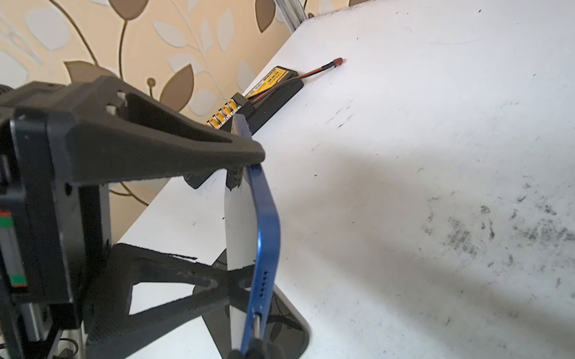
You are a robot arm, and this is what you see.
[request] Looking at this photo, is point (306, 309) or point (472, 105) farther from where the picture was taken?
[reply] Point (472, 105).
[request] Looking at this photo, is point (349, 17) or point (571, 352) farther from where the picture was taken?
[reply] Point (349, 17).
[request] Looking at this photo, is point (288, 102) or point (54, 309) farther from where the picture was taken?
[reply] Point (288, 102).
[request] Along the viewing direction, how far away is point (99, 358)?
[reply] 12.5 cm.
